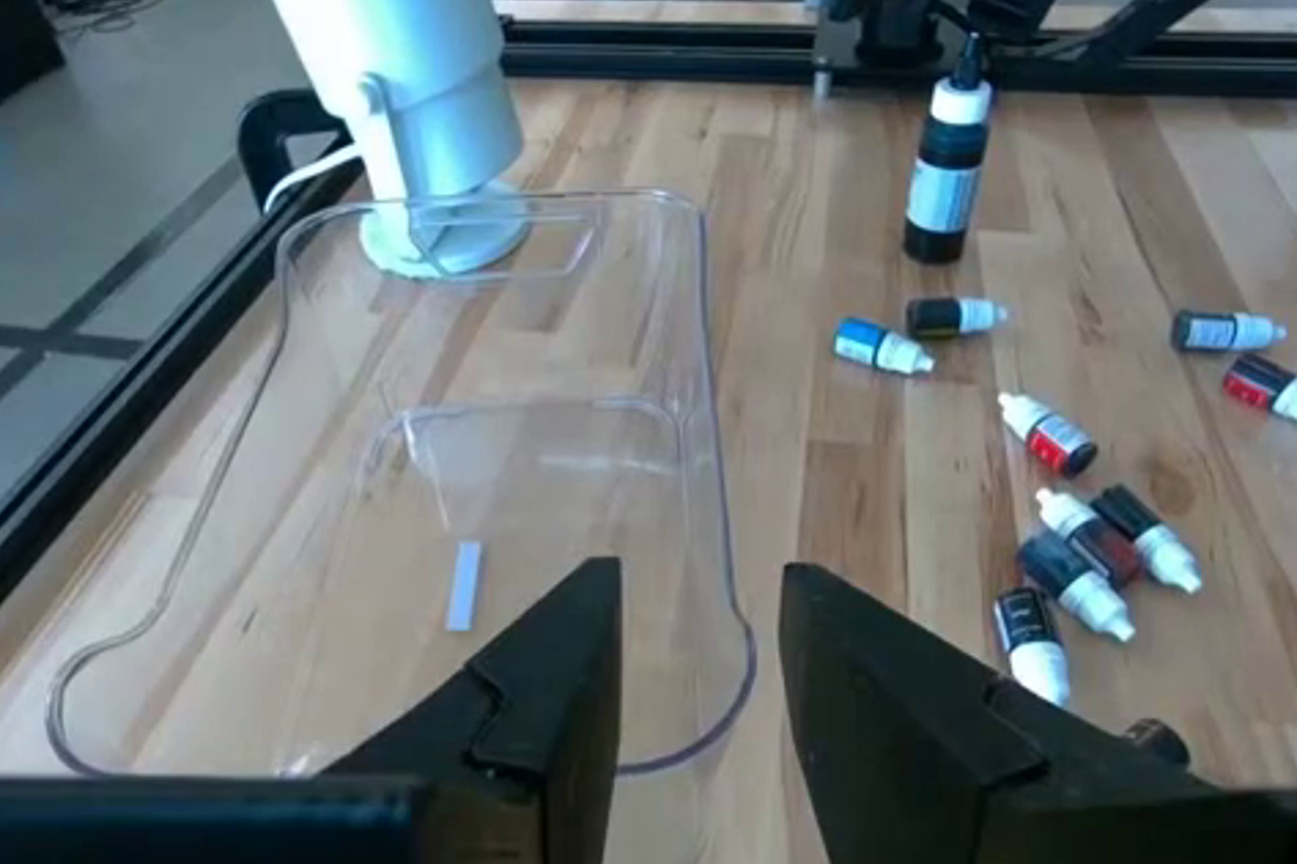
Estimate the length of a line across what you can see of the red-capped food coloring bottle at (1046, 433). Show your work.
True size ≈ 4.9 cm
Edges: (999, 398), (1086, 464)
Size in pixels = sqrt((1086 - 999)^2 + (464 - 398)^2) = 109 px
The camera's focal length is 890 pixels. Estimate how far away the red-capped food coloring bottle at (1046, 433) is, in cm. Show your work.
Distance = focal length * true size / size in pixels = 890 * 4.9 / 109 = 40.0 cm
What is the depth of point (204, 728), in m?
0.322
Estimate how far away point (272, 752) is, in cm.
31.4
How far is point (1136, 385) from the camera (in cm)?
42.7
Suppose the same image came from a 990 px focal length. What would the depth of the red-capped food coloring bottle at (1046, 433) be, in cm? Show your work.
Distance = focal length * true size / size in pixels = 990 * 4.9 / 109 = 44.5 cm
